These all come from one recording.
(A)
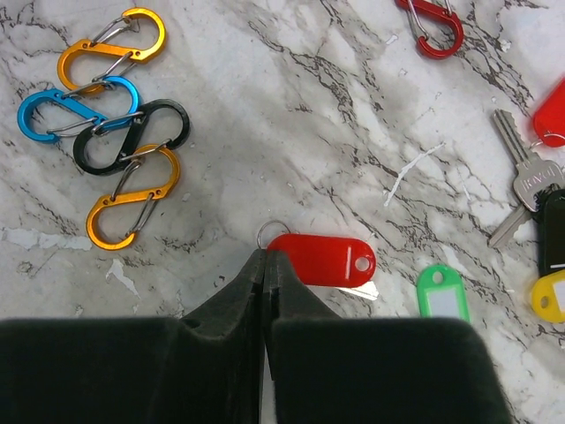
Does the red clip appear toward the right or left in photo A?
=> right
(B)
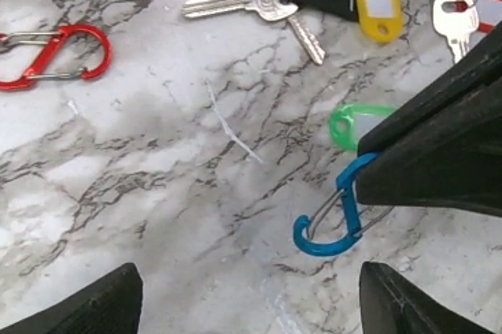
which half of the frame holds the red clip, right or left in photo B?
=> left
